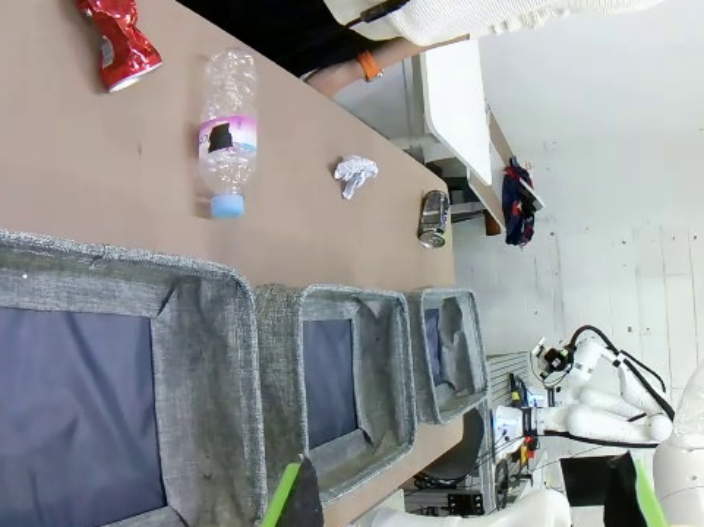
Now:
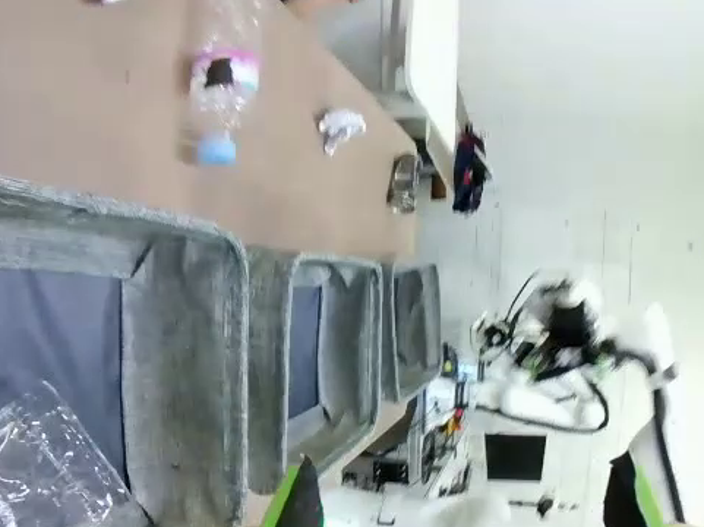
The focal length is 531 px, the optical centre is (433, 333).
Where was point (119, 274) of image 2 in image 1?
[147, 313]
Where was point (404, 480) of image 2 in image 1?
[480, 511]
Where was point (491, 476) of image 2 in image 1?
[571, 502]
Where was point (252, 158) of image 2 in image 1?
[267, 208]
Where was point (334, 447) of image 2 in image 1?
[370, 464]
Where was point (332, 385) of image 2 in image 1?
[371, 410]
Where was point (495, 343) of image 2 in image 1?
[556, 366]
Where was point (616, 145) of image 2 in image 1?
[662, 158]
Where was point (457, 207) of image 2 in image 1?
[510, 240]
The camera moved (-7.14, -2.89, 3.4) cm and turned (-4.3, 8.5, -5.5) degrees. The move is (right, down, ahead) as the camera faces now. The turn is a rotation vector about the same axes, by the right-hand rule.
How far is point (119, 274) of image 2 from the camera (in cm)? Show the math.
In image 1: (147, 313)
Lens distortion: too large to triangulate
Depth ≈ 31.7 cm
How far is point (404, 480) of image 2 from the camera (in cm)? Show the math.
In image 1: (480, 511)
Lens distortion: too large to triangulate
Depth ≈ 213.5 cm
